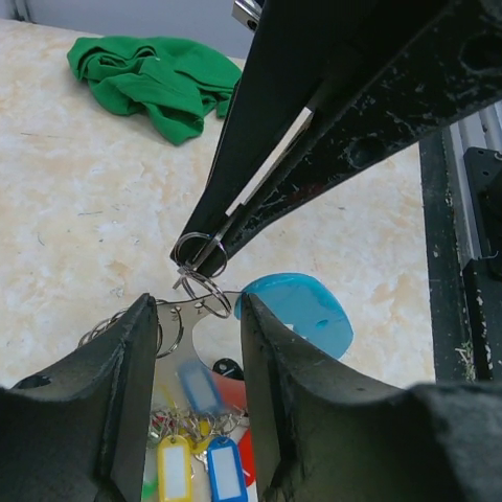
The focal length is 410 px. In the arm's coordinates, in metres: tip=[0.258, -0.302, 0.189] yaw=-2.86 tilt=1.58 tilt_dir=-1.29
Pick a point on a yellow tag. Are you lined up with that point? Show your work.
Yellow tag: at (174, 455)
Where the gripper would land if lowered straight down: (204, 442)
Offset right in the image ≈ -0.020 m
Offset up in the image ≈ -0.009 m
Image right, in the arm's axes = (cos(yaw), sin(yaw)) = (cos(-2.86), sin(-2.86)) = (-0.961, -0.278)
Image up, in the arm's axes = (-sin(yaw), cos(yaw)) = (0.278, -0.961)
Move = offset right × image right + offset up × image up = -0.020 × (-0.961, -0.278) + (-0.009) × (0.278, -0.961) = (0.017, 0.014) m
Goal = tip + move = (0.258, -0.302) + (0.017, 0.014) = (0.275, -0.288) m
Length of the move = √(0.017² + 0.014²) = 0.022 m
Lined up (within 0.02 m)? 0.022 ≥ 0.02, so no
